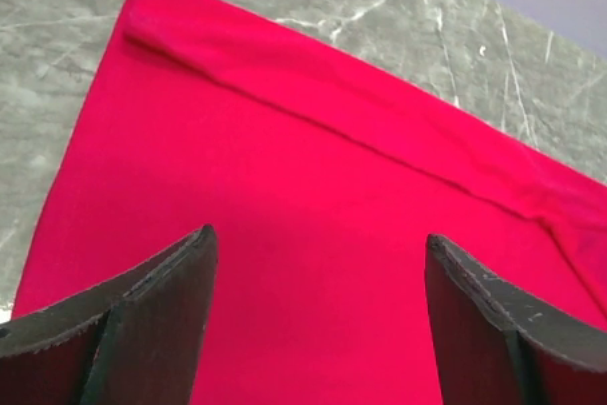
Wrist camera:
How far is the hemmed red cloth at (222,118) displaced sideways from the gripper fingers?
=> left by 8.3 cm
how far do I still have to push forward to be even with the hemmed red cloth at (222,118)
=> 19.9 cm
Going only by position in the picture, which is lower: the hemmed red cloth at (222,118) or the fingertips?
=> the fingertips
